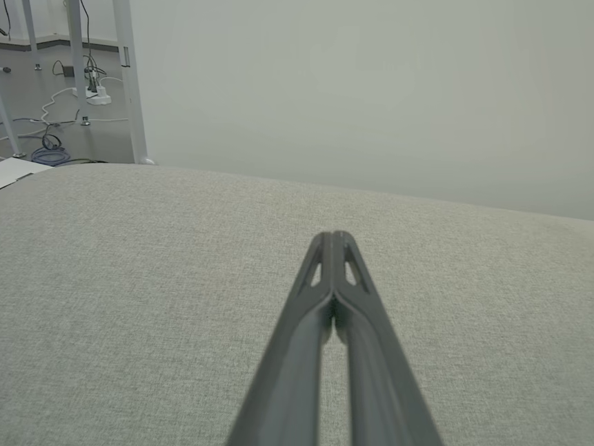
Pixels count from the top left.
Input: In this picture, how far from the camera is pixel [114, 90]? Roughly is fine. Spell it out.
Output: one hundred ninety-five centimetres
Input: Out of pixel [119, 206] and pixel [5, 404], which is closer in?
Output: pixel [5, 404]
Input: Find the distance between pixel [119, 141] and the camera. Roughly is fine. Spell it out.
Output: one hundred forty-one centimetres
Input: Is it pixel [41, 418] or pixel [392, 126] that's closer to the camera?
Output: pixel [41, 418]
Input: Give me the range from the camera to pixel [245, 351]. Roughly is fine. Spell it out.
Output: twenty-three centimetres
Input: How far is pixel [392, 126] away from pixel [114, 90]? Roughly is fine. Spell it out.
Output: one hundred eighty-eight centimetres
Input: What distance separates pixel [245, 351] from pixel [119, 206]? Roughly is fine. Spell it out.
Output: twenty-two centimetres
